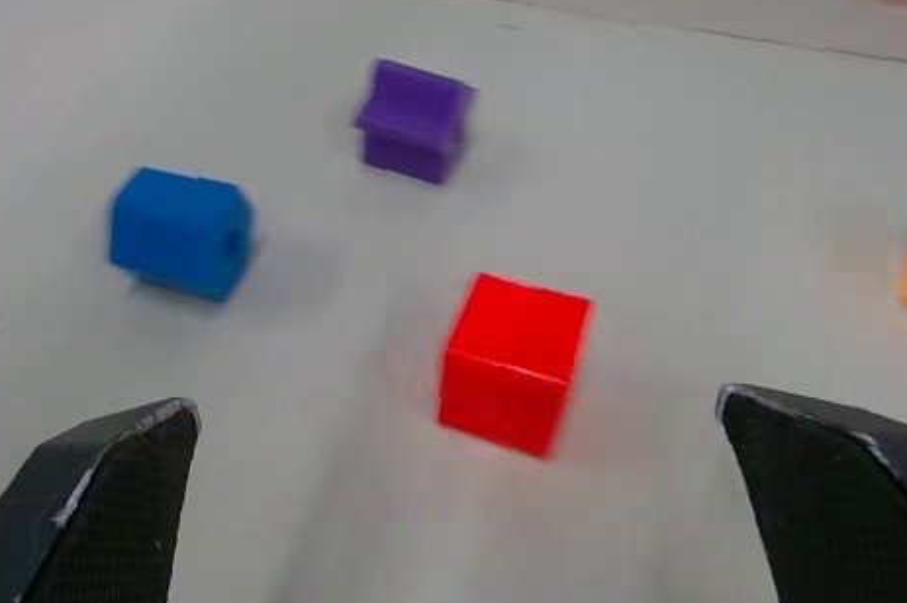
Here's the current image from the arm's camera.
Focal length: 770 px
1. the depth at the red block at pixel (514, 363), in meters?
Approximately 0.167 meters.
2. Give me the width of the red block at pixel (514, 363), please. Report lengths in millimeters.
Approximately 29 millimeters.
